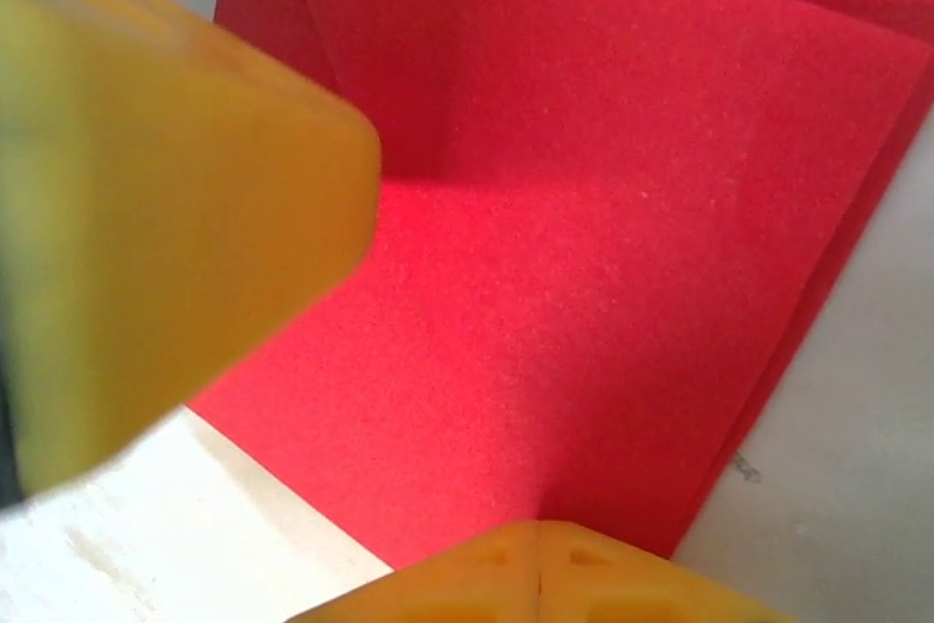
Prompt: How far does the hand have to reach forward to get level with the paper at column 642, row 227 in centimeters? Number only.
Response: 0.6

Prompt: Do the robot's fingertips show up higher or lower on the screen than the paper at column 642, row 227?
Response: lower

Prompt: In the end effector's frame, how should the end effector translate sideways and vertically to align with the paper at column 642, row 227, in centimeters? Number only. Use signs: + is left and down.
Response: -1.1, -4.6

